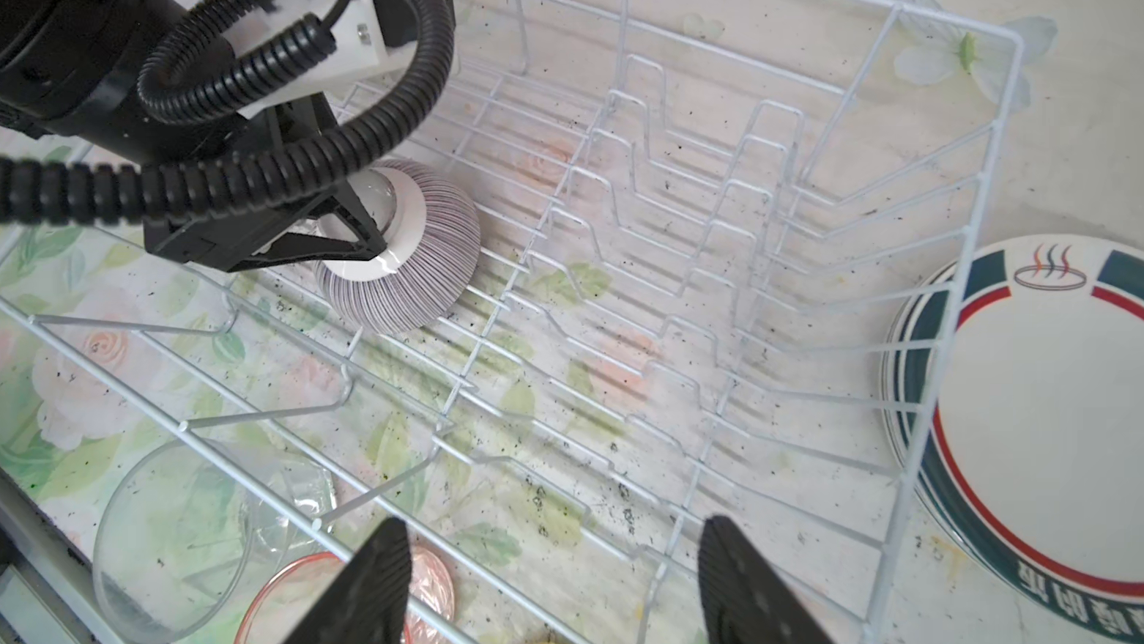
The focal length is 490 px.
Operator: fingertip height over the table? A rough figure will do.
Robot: approximately 221 mm
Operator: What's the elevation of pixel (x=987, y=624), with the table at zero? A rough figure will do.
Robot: approximately 0 mm
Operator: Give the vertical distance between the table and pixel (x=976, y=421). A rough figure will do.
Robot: approximately 24 mm
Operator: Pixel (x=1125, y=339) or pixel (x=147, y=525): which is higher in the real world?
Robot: pixel (x=1125, y=339)
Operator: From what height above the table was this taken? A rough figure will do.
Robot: approximately 325 mm
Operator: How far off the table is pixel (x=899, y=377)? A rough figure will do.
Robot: approximately 37 mm
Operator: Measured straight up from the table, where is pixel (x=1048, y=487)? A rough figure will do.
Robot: approximately 22 mm
